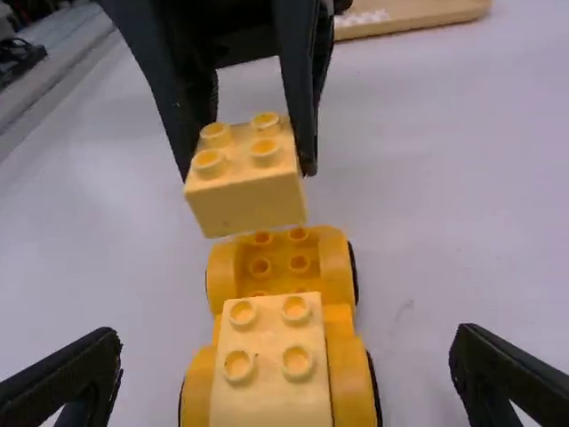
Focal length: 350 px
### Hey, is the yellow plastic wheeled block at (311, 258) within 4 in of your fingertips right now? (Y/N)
Y

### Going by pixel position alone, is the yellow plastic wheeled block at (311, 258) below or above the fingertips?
above

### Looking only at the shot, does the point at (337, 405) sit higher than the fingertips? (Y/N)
N

